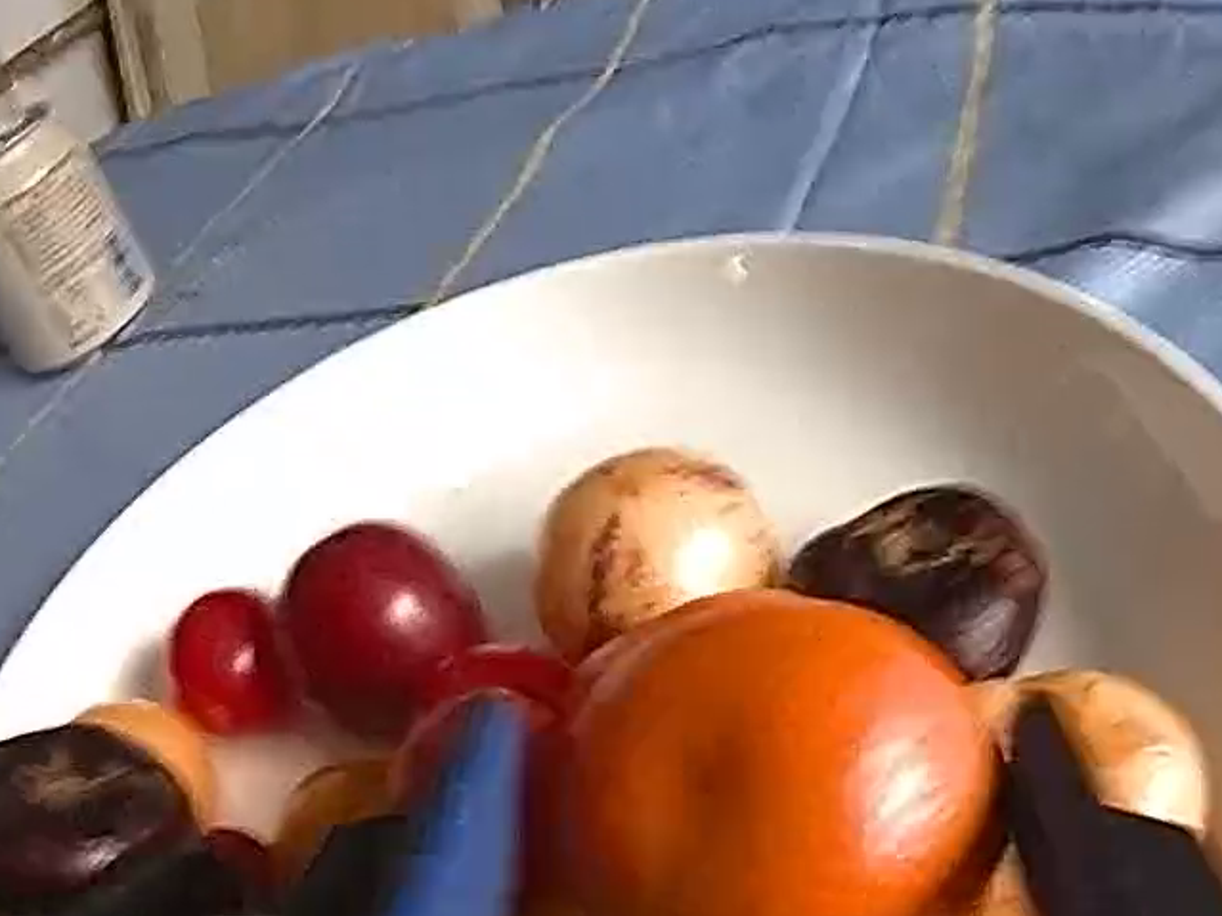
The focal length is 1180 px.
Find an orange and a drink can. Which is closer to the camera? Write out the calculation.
Orange: pixel (779, 850), depth ~ 9.5 cm
Drink can: pixel (25, 203), depth ~ 35.3 cm
Compare the depths: 9.5 < 35.3
Closer to the camera: orange
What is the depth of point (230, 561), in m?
0.247
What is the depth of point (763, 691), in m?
0.102
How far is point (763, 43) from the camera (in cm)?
44.2
